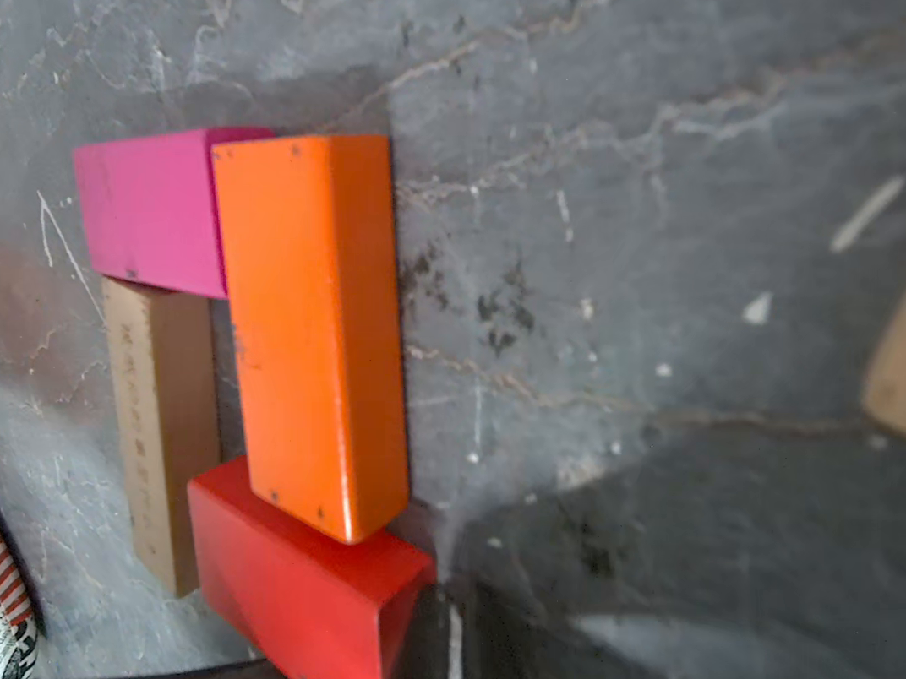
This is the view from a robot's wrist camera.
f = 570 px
End to end, the orange block located at x=303, y=192 spans about 6.1 centimeters.
By my estimate, the magenta wooden block located at x=146, y=189 is 11.4 centimeters from the camera.
